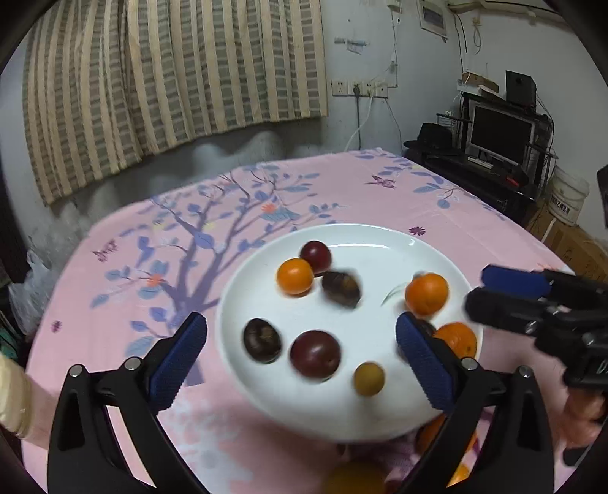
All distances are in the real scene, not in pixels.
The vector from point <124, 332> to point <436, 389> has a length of 31.5cm.
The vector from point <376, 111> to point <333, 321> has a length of 121.3cm.
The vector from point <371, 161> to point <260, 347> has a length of 57.4cm.
